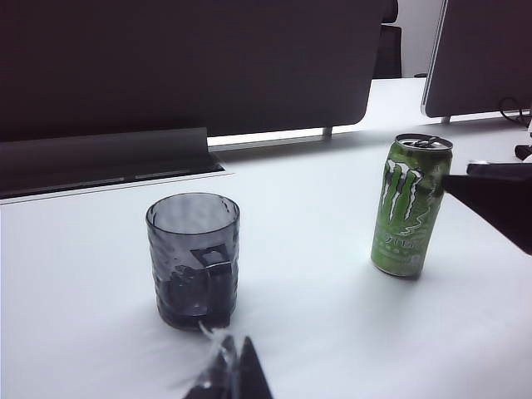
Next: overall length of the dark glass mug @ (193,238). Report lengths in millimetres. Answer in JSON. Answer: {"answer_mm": 118}
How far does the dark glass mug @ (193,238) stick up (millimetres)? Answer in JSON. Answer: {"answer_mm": 95}
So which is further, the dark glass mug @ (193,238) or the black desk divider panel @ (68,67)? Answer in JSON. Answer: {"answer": "black desk divider panel"}
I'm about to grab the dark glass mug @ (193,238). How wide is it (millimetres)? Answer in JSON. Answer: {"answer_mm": 69}
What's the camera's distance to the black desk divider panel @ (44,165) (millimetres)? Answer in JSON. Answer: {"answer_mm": 602}
